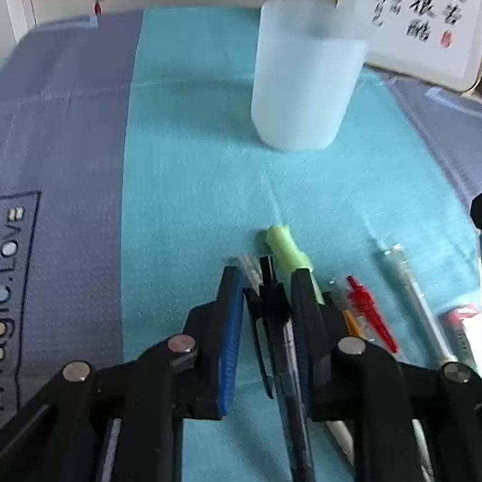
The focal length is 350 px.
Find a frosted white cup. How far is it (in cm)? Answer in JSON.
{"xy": [311, 45], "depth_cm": 18.5}
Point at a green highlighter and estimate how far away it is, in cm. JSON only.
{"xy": [280, 241], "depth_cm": 19.4}
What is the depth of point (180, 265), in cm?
18.7
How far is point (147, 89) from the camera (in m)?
0.28
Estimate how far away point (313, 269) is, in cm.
19.7
